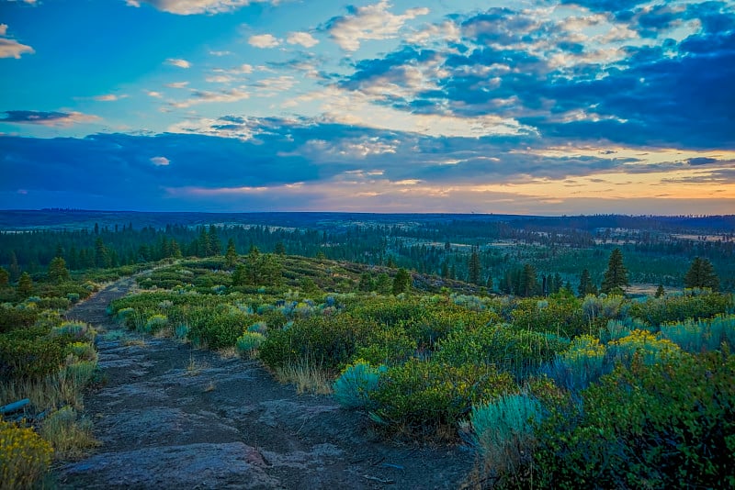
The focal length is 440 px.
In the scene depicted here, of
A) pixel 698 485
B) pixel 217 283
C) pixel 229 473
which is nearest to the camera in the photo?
pixel 698 485

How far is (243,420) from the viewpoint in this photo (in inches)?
258

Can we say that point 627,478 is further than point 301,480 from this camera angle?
No

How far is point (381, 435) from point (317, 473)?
1.06 m

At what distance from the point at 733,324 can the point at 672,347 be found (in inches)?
66.5

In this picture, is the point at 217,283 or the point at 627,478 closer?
the point at 627,478

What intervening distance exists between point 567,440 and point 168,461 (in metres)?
3.93

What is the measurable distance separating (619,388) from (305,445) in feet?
12.1

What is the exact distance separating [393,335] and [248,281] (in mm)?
31628

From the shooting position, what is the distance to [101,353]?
1177 centimetres

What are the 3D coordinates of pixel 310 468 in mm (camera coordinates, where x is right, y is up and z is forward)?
(-622, -2463, 4824)

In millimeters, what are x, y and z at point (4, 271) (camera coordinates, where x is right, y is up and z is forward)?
(-38197, -2753, 46062)

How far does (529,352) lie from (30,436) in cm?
641

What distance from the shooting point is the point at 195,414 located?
22.4 feet

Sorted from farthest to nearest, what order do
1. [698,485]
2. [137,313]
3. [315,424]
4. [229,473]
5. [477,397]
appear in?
[137,313] > [315,424] > [477,397] > [229,473] > [698,485]

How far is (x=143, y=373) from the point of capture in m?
9.80

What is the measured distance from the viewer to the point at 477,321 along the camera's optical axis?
9.84 metres

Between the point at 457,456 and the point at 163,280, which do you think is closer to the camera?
the point at 457,456

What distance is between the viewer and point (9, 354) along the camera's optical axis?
8102 millimetres

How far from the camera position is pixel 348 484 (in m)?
4.40

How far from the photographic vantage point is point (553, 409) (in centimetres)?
369

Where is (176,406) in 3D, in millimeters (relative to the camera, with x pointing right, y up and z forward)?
(-3181, -2691, 7312)

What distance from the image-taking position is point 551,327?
362 inches
